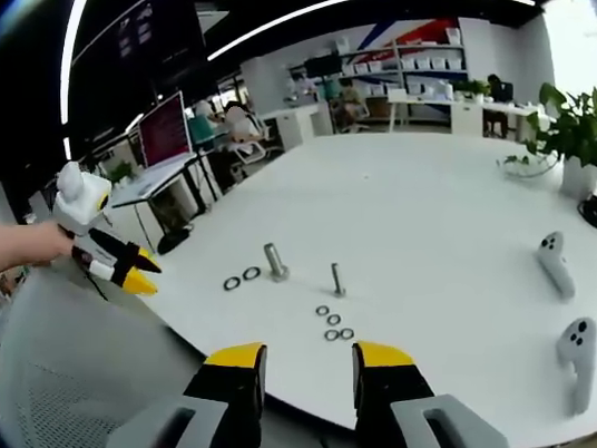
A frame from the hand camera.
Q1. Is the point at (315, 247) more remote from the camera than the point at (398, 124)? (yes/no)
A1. No

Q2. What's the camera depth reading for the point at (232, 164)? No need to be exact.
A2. 9 ft

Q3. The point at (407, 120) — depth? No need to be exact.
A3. 14 ft

